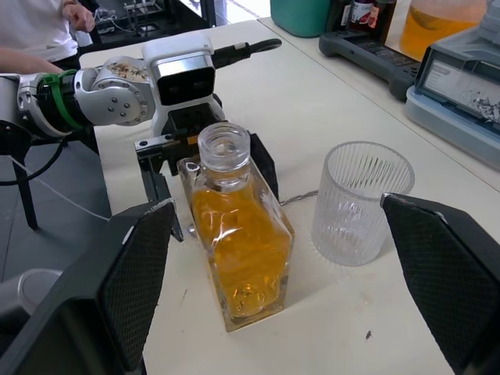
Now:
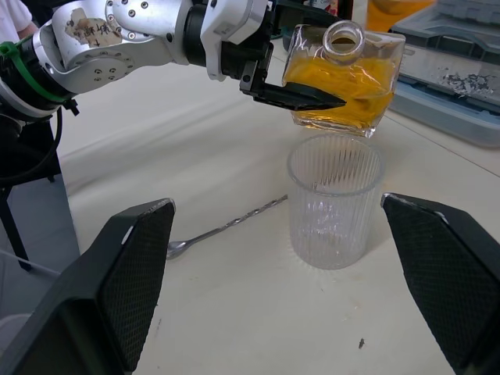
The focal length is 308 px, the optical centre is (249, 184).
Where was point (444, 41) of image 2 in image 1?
[480, 66]
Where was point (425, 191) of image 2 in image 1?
hidden
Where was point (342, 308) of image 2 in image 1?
[354, 302]
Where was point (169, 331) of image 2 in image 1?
[195, 302]
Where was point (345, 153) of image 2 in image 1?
[376, 162]
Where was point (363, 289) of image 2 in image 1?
[374, 288]
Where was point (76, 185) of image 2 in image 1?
[111, 156]
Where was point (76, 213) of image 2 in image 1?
[110, 183]
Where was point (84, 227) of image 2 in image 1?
[118, 197]
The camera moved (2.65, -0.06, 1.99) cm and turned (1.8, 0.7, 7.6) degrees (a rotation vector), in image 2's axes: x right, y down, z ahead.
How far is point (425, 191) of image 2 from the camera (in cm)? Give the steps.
In image 1: hidden, so can't triangulate
Estimated depth ~ 30.9 cm
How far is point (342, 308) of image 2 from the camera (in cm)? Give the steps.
In image 1: (354, 302)
Lens distortion: small
With the camera's turn undone = (354, 302) rotated by (-1.8, -0.7, -7.6) degrees = (366, 298)
Disparity in x = 366 - 342 = 24 px
Pixels from centre = 366 - 249 = 117 px
Depth = (focal length * move right - pixels from centre * move ahead) / disparity = (308 * 2.65 - 117 * 1.99) / 24 = (816.2 - 232.83) / 24 = 583.37 / 24 = 24.3 cm
